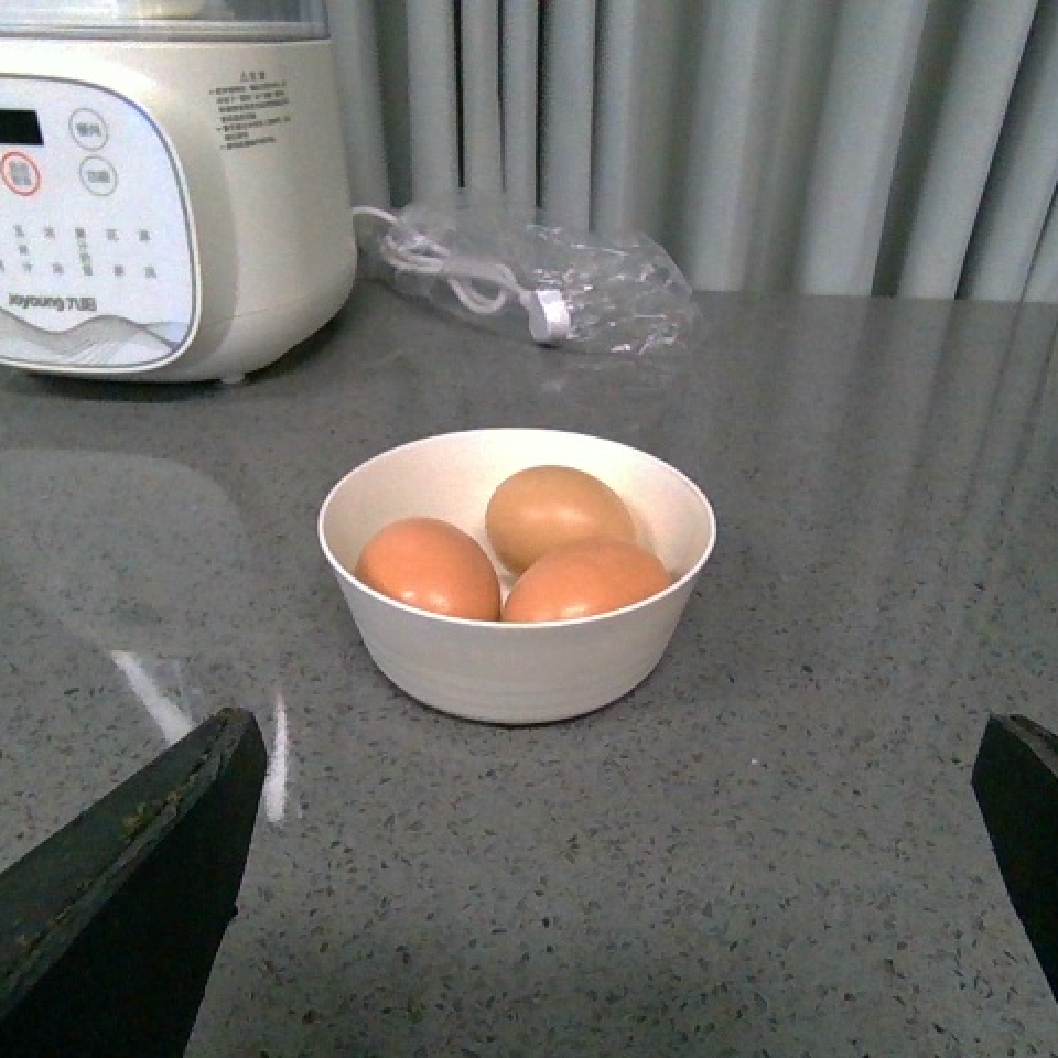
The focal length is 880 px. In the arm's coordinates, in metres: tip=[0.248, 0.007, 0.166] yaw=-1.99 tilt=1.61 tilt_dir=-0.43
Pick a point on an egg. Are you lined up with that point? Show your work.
Egg: pixel (426, 563)
Going straight down, the gripper lands: below the picture
Gap right in the picture ≈ -0.039 m
Gap up in the picture ≈ 0.144 m
Picture right, in the arm's axes = (cos(yaw), sin(yaw)) = (cos(-1.99), sin(-1.99)) = (-0.407, -0.913)
Picture up, in the arm's axes = (-sin(yaw), cos(yaw)) = (0.913, -0.407)
Move = gap right × picture right + gap up × picture up = -0.039 × (-0.407, -0.913) + 0.144 × (0.913, -0.407) = (0.147, -0.023) m
New position = tip + move = (0.248, 0.007) + (0.147, -0.023) = (0.395, -0.016) m
Distance to move = √(0.147² + (-0.023)²) = 0.149 m
Lined up (within 0.02 m)? 0.149 ≥ 0.02, so no
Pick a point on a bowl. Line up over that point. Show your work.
Bowl: pixel (479, 671)
Going straight down, the gripper lands: below the picture
Gap right in the picture ≈ -0.023 m
Gap up in the picture ≈ 0.113 m
Picture right, in the arm's axes = (cos(yaw), sin(yaw)) = (cos(-1.99), sin(-1.99)) = (-0.407, -0.913)
Picture up, in the arm's axes = (-sin(yaw), cos(yaw)) = (0.913, -0.407)
Move = gap right × picture right + gap up × picture up = -0.023 × (-0.407, -0.913) + 0.113 × (0.913, -0.407) = (0.113, -0.025) m
New position = tip + move = (0.248, 0.007) + (0.113, -0.025) = (0.361, -0.018) m
Distance to move = √(0.113² + (-0.025)²) = 0.116 m
Lined up already (within 0.02 m)? 0.116 ≥ 0.02, so no
